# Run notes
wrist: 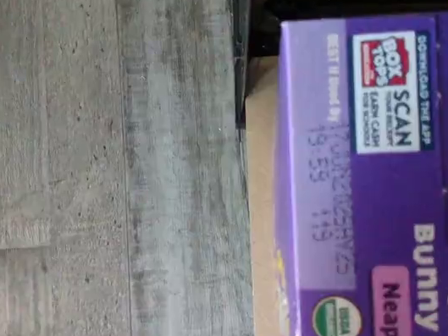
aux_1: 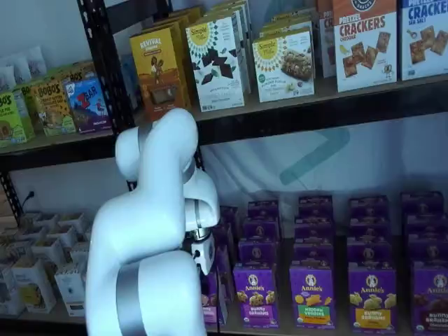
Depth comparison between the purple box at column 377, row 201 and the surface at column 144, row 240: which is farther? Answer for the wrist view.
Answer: From the camera's viewpoint, the farther of the purple box at column 377, row 201 and the surface at column 144, row 240 is the surface at column 144, row 240.
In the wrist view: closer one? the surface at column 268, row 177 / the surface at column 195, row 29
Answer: In the depth comparison of the surface at column 268, row 177 and the surface at column 195, row 29, the closer one is the surface at column 268, row 177.
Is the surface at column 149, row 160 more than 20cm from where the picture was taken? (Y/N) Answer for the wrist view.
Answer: Y
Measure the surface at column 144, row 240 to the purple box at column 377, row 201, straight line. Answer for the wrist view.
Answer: distance from the surface at column 144, row 240 to the purple box at column 377, row 201 is roughly 29.0cm
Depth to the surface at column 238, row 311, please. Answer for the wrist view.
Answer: The surface at column 238, row 311 is at a depth of 37.2cm.
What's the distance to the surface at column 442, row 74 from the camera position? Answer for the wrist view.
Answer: Measured from the camera, the surface at column 442, row 74 is 10.6cm away.
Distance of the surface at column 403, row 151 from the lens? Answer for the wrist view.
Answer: The scene depth at the surface at column 403, row 151 is 10.6cm.
